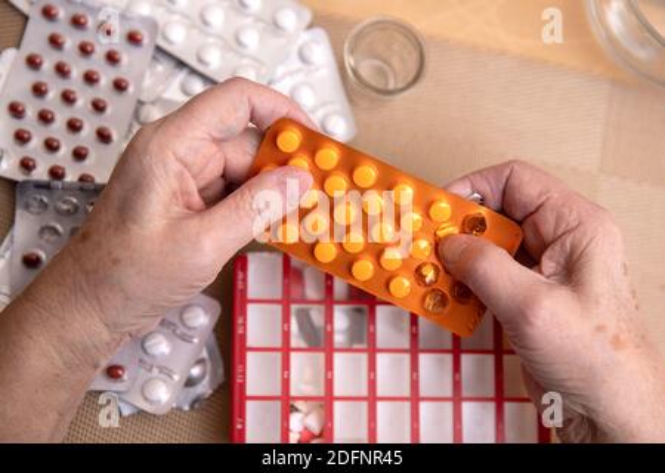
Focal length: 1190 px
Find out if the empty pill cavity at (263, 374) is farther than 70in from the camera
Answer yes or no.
no

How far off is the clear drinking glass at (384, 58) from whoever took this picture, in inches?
32.3in

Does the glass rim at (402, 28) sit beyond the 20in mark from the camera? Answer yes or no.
yes

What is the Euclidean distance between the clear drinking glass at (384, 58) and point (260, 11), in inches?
3.6in

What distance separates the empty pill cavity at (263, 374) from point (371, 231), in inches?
4.6in

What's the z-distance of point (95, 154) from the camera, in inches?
30.8in

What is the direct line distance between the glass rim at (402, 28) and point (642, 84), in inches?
6.6in

